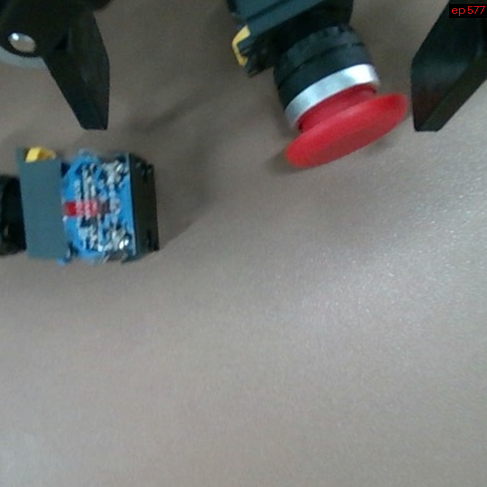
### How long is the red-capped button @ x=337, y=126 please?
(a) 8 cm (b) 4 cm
b

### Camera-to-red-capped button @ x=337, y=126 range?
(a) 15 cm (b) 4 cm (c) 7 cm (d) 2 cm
a

